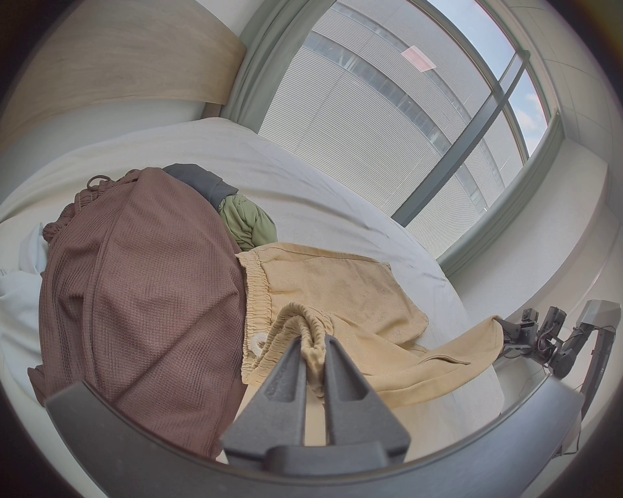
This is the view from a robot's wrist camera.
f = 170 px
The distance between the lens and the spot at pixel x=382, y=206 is 1.402 m.
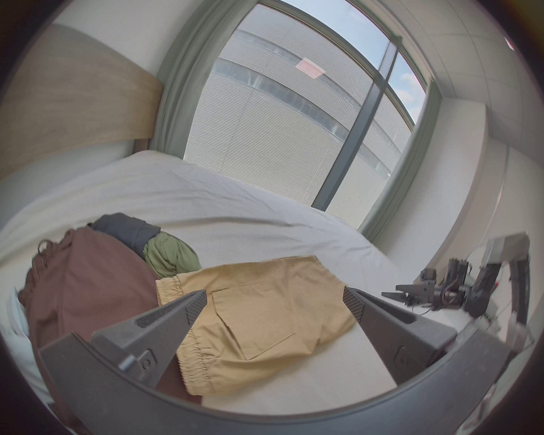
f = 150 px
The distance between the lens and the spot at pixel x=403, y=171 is 1.356 m.
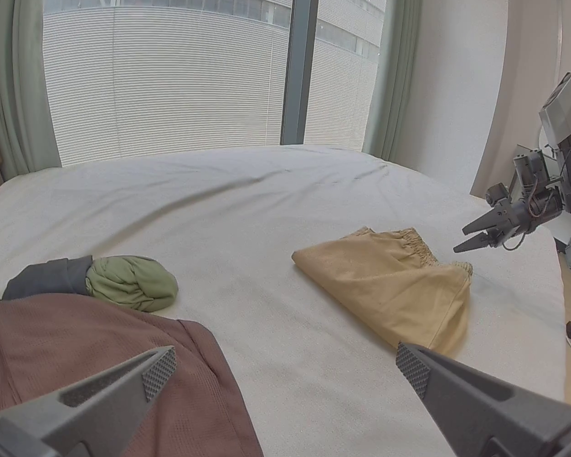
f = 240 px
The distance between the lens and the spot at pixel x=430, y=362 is 0.068 m.
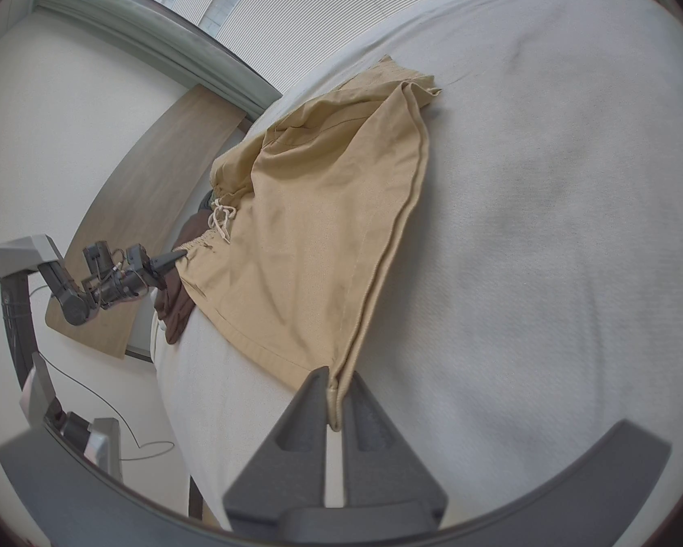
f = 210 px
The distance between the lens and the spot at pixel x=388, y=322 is 0.107 m.
